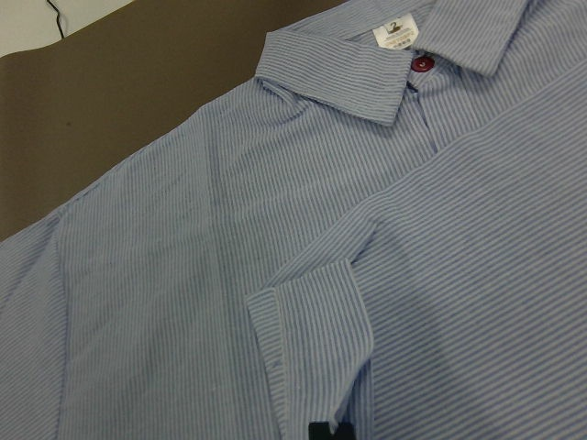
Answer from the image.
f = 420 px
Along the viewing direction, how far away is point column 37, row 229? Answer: 30.4 cm
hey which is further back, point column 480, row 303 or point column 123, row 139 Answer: point column 123, row 139
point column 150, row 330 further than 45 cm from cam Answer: no
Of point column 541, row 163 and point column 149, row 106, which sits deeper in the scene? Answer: point column 149, row 106
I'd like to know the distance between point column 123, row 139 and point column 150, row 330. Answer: 15.2 cm
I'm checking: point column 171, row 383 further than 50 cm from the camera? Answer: no
